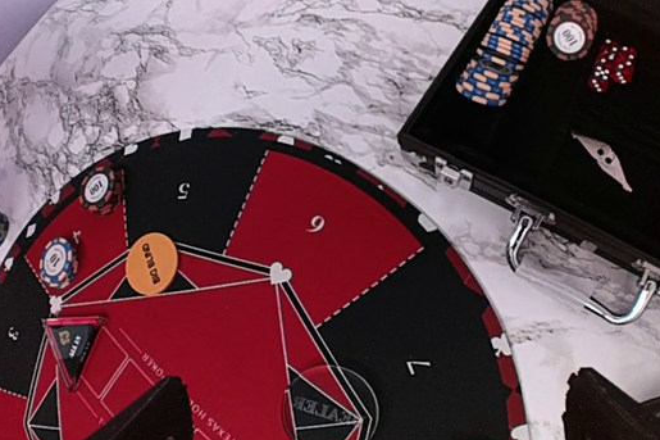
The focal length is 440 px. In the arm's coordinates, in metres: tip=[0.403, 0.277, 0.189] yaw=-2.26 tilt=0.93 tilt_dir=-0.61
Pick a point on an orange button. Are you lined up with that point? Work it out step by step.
Orange button: at (153, 255)
Going straight down, the gripper lands at: (406, 397)
Offset right in the image ≈ -0.188 m
Offset up in the image ≈ 0.094 m
Image right, in the arm's axes = (cos(yaw), sin(yaw)) = (cos(-2.26), sin(-2.26)) = (-0.636, -0.772)
Image up, in the arm's axes = (-sin(yaw), cos(yaw)) = (0.772, -0.636)
Move = offset right × image right + offset up × image up = -0.188 × (-0.636, -0.772) + 0.094 × (0.772, -0.636) = (0.192, 0.085) m
Target = tip + move = (0.403, 0.277) + (0.192, 0.085) = (0.595, 0.362) m
Length of the move = √(0.192² + 0.085²) = 0.210 m
Lined up (within 0.02 m)? 0.210 ≥ 0.02, so no
